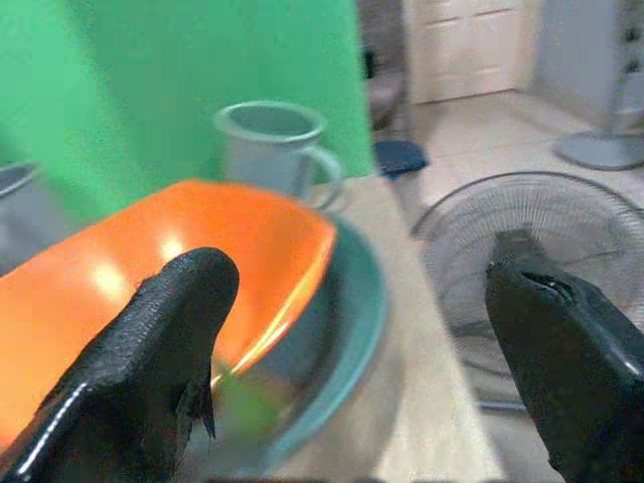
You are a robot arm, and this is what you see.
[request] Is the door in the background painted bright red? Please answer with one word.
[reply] No
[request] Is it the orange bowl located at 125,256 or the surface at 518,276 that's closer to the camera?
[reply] the surface at 518,276
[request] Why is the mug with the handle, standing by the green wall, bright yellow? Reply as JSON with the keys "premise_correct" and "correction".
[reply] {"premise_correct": false, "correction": "The mug by the green wall is a greyish blue-green, not bright yellow."}
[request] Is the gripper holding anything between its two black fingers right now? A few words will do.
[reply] No, nothing between them
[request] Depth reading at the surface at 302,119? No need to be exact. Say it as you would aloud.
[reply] thirty-four centimetres
